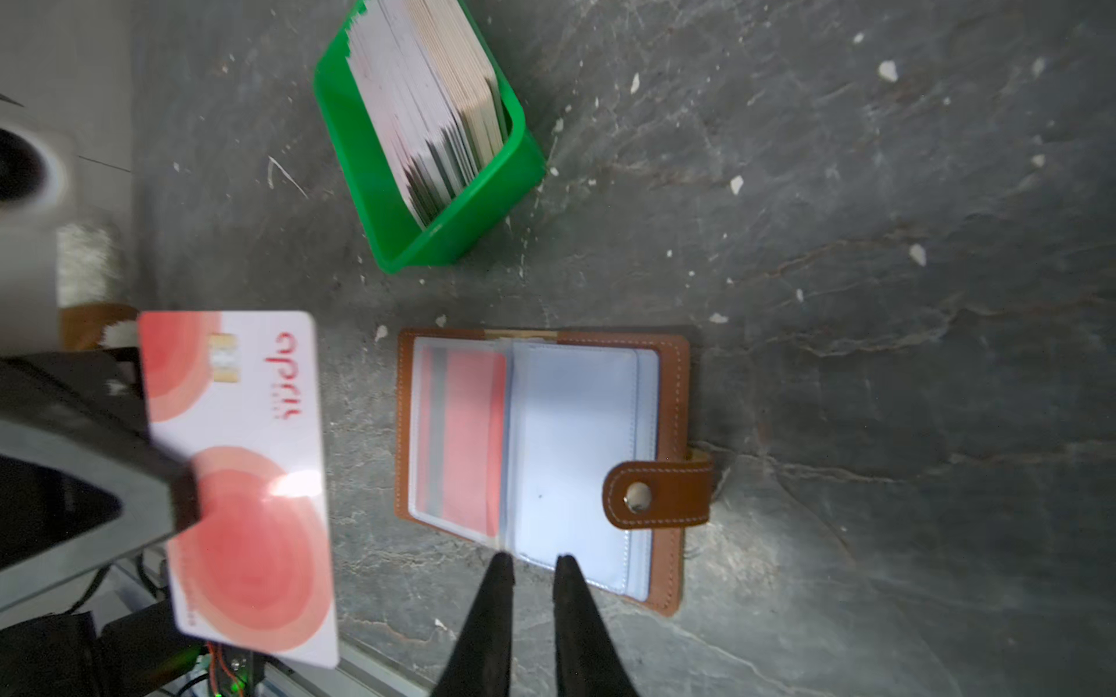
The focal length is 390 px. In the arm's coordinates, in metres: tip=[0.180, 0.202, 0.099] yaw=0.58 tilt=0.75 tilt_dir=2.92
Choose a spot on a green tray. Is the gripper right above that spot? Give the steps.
Green tray: pixel (482, 199)
Where the gripper would land: (599, 516)
Offset right in the image ≈ -0.059 m
Offset up in the image ≈ 0.118 m
Image right, in the arm's axes = (cos(yaw), sin(yaw)) = (cos(0.58), sin(0.58)) = (0.836, 0.548)
Image up, in the arm's axes = (-sin(yaw), cos(yaw)) = (-0.548, 0.836)
Move = offset right * image right + offset up * image up = -0.059 * (0.836, 0.548) + 0.118 * (-0.548, 0.836) = (-0.114, 0.066) m
Goal = tip + move = (0.180, 0.202) + (-0.114, 0.066) = (0.066, 0.268) m
Distance to move = sqrt((-0.114)^2 + 0.066^2) = 0.132 m
Lined up (within 0.02 m)? 0.132 >= 0.02, so no
